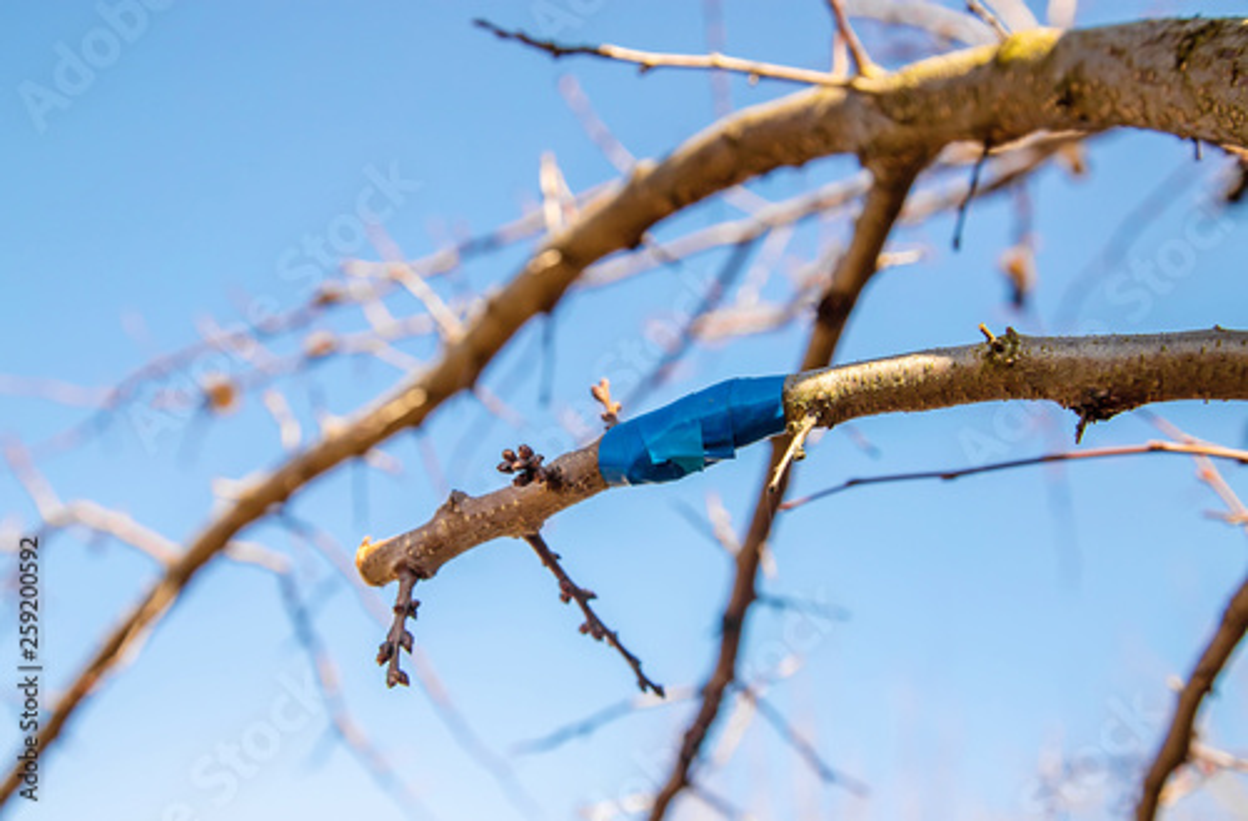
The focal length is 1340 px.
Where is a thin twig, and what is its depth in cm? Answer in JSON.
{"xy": [672, 58], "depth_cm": 48.9}
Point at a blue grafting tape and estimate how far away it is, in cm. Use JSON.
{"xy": [692, 432], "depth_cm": 36.2}
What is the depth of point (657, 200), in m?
0.647
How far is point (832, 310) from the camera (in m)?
0.595
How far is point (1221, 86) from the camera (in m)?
0.380
